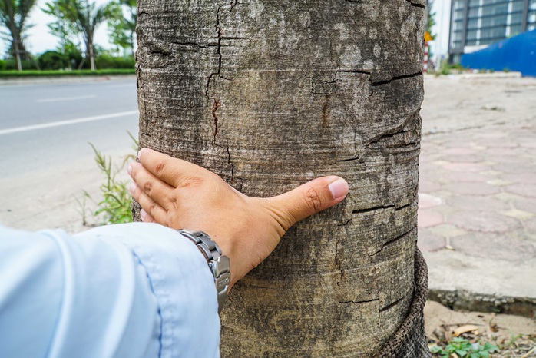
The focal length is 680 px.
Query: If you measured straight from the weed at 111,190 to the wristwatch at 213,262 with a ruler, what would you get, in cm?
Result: Best guess: 78.1 cm.
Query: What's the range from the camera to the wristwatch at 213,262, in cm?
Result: Looks like 53.0 cm.
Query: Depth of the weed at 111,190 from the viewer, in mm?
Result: The depth is 1269 mm.
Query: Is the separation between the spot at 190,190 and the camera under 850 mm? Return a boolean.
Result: true
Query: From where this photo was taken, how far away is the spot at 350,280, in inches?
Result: Somewhere near 25.6 in.
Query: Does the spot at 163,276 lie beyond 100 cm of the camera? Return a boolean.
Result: false
